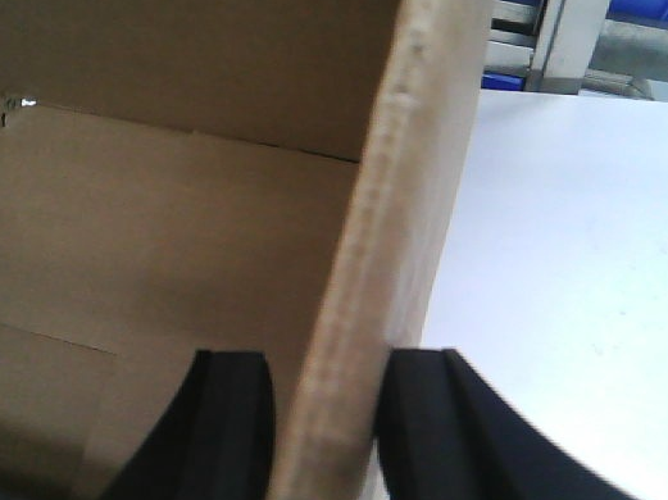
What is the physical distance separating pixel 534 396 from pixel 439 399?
453 millimetres

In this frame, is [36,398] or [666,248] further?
[666,248]

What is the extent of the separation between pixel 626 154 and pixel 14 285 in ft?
2.01

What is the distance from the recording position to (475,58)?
0.15 metres

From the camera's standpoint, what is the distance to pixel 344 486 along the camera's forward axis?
0.276ft

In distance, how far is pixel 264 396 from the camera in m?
0.10

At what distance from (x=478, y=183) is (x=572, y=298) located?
15.9 centimetres

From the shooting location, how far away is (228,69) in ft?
0.90

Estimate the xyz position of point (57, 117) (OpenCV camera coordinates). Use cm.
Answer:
(-16.2, -7.8, 36.4)

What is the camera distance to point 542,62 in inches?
29.69

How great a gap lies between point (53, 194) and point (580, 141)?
0.56 m

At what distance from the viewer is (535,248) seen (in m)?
0.61

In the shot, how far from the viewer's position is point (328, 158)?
1.141 feet

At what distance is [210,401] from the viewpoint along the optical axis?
0.309ft

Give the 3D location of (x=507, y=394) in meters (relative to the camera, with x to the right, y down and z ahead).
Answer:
(0.136, 0.113, 0.512)

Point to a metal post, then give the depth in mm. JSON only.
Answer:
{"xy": [576, 9], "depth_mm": 704}

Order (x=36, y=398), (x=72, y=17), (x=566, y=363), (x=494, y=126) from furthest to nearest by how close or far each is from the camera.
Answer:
1. (x=494, y=126)
2. (x=566, y=363)
3. (x=36, y=398)
4. (x=72, y=17)

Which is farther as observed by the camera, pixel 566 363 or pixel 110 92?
pixel 566 363
